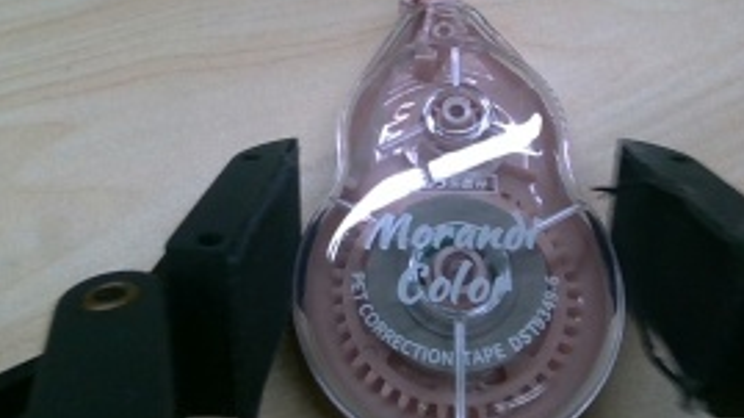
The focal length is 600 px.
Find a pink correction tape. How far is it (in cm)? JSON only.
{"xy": [457, 314], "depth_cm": 7.5}
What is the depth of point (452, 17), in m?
0.101
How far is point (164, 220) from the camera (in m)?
0.114
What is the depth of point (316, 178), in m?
0.101
